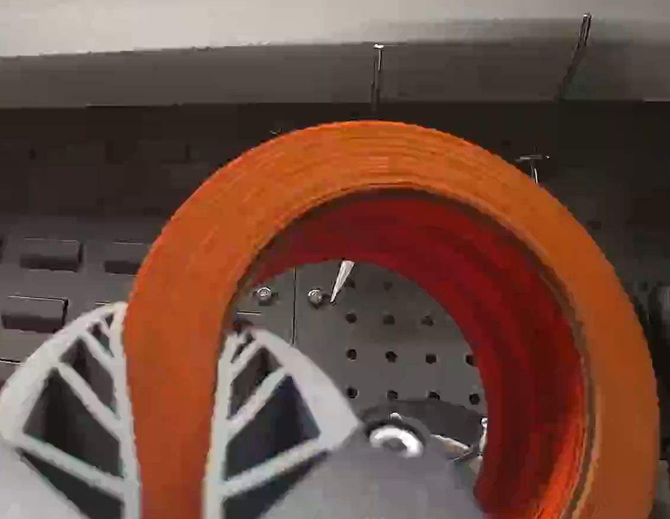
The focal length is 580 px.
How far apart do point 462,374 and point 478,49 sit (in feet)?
1.460

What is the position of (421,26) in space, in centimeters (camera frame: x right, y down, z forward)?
(11.6, -28.2, 71.0)

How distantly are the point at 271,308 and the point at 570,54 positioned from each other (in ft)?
1.678

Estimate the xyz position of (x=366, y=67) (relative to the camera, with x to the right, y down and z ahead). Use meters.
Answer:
(0.045, -0.223, 0.679)

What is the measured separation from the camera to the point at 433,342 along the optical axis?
41.0 centimetres

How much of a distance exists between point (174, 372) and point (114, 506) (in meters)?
0.036

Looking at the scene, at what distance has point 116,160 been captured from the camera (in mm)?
467

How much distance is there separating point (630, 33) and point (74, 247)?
69.1 cm

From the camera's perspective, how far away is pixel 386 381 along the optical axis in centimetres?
39.6

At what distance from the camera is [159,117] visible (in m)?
0.489

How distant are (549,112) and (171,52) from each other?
1.448 ft

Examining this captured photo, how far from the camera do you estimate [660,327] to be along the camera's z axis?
1.295 ft

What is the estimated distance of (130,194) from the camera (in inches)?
17.78

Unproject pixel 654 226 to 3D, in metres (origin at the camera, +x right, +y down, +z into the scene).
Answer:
(0.238, -0.021, 0.456)

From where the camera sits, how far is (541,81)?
68.0 cm

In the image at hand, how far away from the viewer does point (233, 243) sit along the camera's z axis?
120 millimetres

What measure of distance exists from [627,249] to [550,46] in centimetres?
35.8

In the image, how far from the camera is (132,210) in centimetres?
44.4
